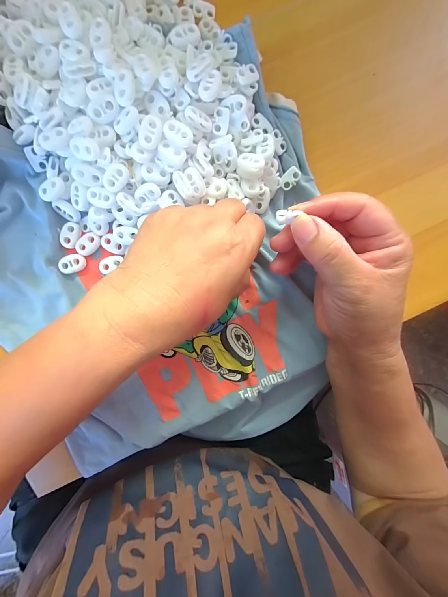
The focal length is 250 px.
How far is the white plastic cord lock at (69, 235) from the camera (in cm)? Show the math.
Edges: (70, 221), (70, 249)
Actual size: about 2.3 cm
Size in the image = 249 - 221 = 28 px
Distance from the camera = focal length * actual size / size in the image = 250 * 2.3 / 28 = 20.5 cm
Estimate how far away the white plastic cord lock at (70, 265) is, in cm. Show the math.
Edges: (58, 263), (86, 263)
Actual size: about 2.4 cm
Size in the image = 86 - 58 = 28 px
Distance from the camera = focal length * actual size / size in the image = 250 * 2.4 / 28 = 21.4 cm
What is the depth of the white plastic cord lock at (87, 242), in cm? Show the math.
Edges: (96, 234), (79, 254)
Actual size: about 2.2 cm
Size in the image = sqrt((96 - 79)^2 + (254 - 234)^2) = 26 px
Distance from the camera = focal length * actual size / size in the image = 250 * 2.2 / 26 = 21.2 cm
